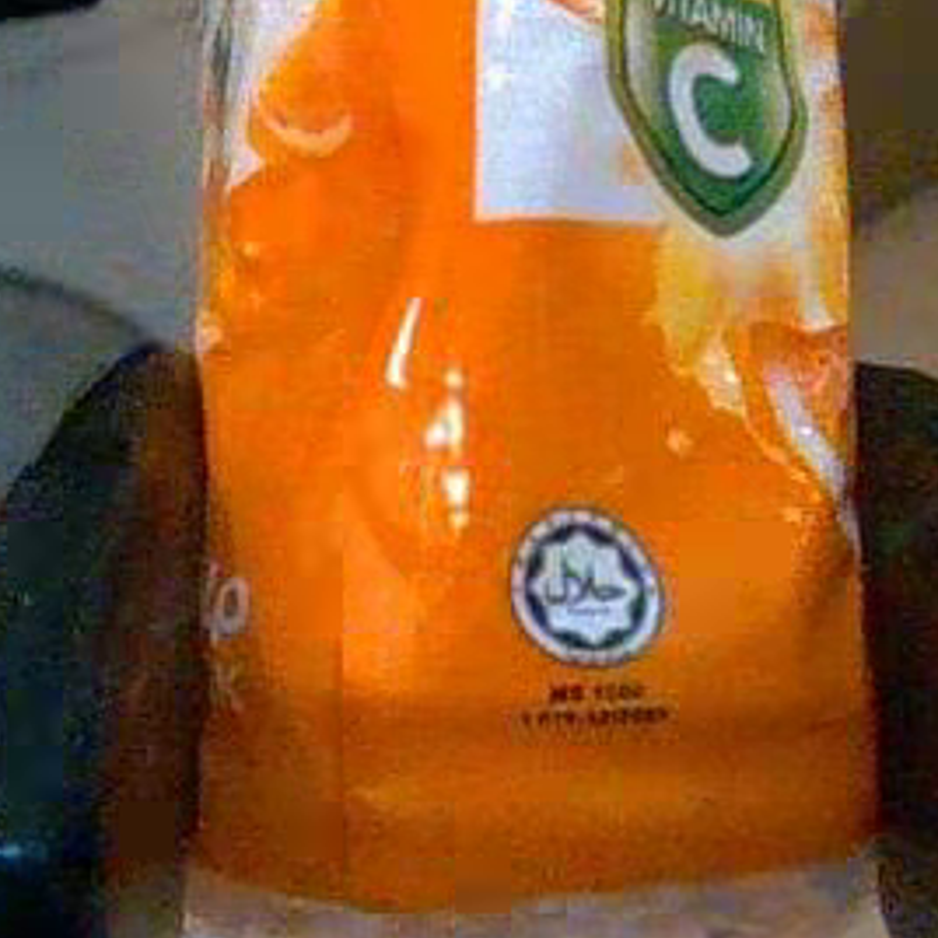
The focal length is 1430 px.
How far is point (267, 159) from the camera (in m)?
0.087
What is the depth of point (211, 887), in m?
0.081
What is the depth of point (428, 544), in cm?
7.7
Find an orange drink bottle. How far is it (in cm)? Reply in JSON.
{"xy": [523, 159], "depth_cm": 8.1}
